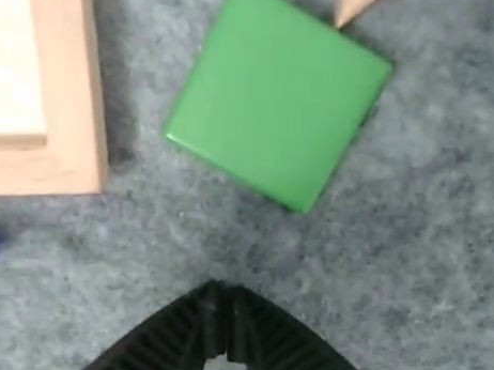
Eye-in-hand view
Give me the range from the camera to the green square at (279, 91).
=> 9.6 cm
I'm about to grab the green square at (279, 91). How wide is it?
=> 3.5 cm
